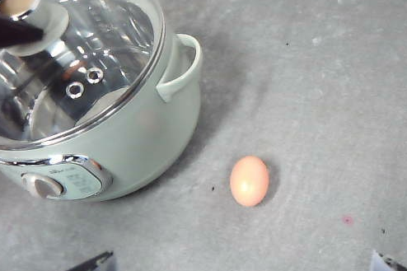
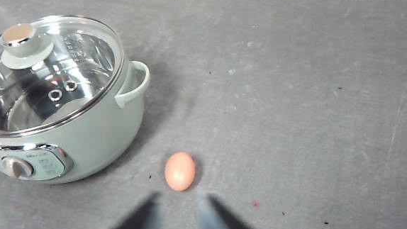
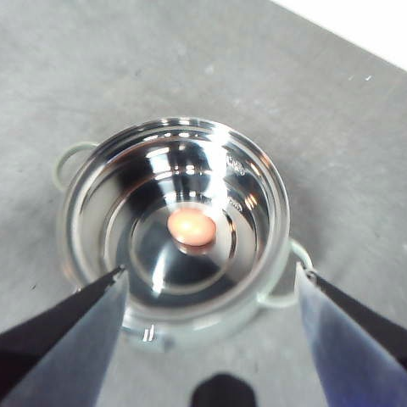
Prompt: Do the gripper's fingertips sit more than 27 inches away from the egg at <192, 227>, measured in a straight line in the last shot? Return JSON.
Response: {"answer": false}

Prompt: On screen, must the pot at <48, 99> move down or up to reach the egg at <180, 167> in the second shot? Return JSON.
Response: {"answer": "down"}

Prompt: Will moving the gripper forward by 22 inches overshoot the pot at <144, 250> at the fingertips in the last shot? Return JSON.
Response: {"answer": true}

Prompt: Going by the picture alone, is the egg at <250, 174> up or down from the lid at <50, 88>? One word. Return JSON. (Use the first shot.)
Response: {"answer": "down"}

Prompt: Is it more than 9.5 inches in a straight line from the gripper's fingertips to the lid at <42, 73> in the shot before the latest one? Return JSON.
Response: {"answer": true}

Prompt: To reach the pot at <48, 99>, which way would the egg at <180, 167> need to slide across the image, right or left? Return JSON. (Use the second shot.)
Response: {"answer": "left"}

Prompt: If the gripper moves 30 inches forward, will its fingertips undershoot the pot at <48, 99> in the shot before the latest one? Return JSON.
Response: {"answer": false}

